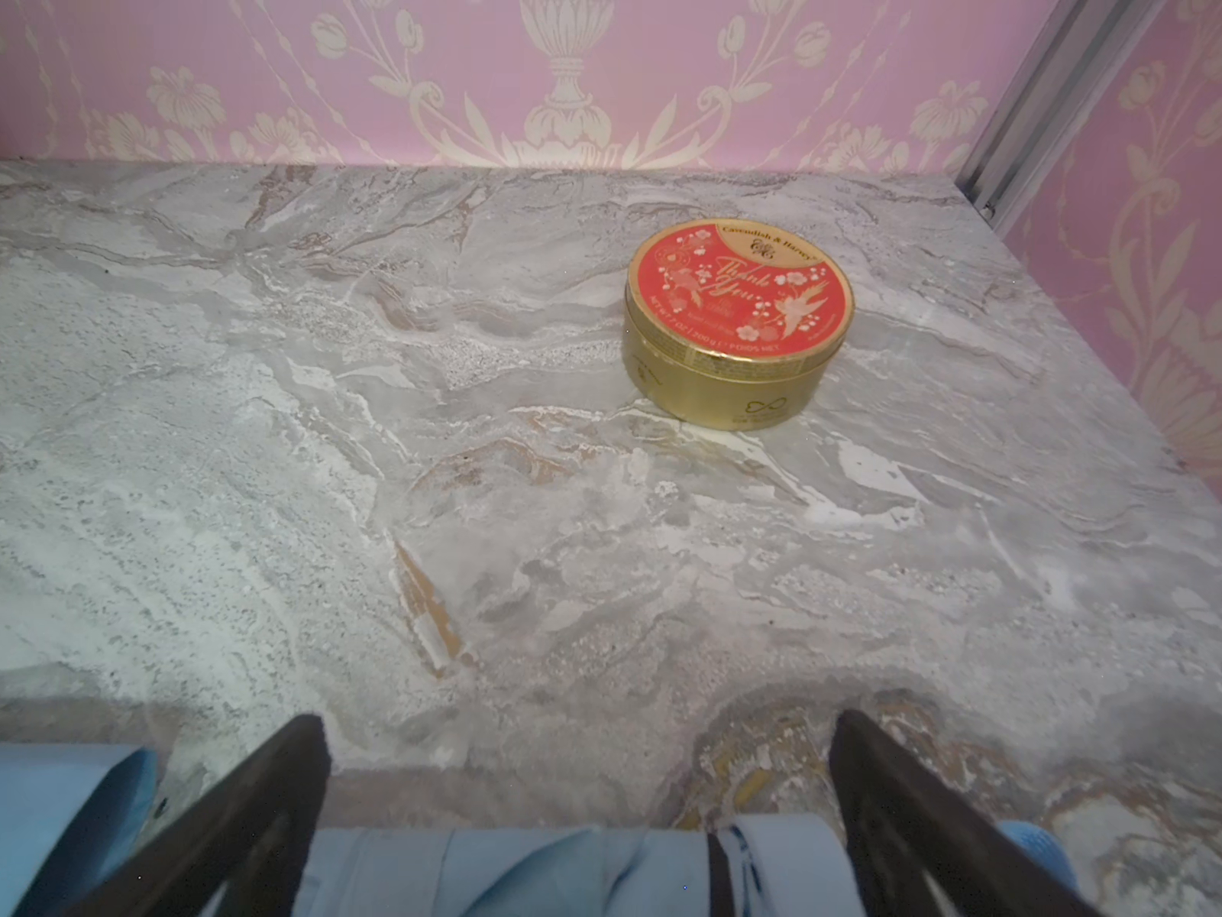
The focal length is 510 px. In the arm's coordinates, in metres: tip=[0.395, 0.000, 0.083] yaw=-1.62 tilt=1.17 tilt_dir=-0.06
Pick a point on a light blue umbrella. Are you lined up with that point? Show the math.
Light blue umbrella: at (551, 870)
Going straight down, the gripper lands at: (568, 805)
Gap right in the picture ~ -0.004 m
Gap up in the picture ~ -0.016 m
Picture right, in the arm's axes = (cos(yaw), sin(yaw)) = (cos(-1.62), sin(-1.62)) = (-0.049, -0.999)
Picture up, in the arm's axes = (-sin(yaw), cos(yaw)) = (0.999, -0.049)
Move = gap right * picture right + gap up * picture up = -0.004 * (-0.049, -0.999) + (-0.016) * (0.999, -0.049) = (-0.016, 0.005) m
Goal = tip + move = (0.395, 0.000) + (-0.016, 0.005) = (0.379, 0.005) m
Distance to move = sqrt((-0.016)**2 + 0.005**2) = 0.017 m
Lined up (within 0.02 m)? 0.017 < 0.02, so yes
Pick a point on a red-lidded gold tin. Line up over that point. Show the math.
Red-lidded gold tin: at (735, 318)
Going straight down, the gripper lands at: (568, 805)
Gap right in the picture ~ 0.067 m
Gap up in the picture ~ 0.155 m
Picture right, in the arm's axes = (cos(yaw), sin(yaw)) = (cos(-1.62), sin(-1.62)) = (-0.049, -0.999)
Picture up, in the arm's axes = (-sin(yaw), cos(yaw)) = (0.999, -0.049)
Move = gap right * picture right + gap up * picture up = 0.067 * (-0.049, -0.999) + 0.155 * (0.999, -0.049) = (0.152, -0.075) m
Goal = tip + move = (0.395, 0.000) + (0.152, -0.075) = (0.547, -0.075) m
Distance to move = sqrt(0.152**2 + (-0.075)**2) = 0.169 m
Lined up already (within 0.02 m)? 0.169 >= 0.02, so no
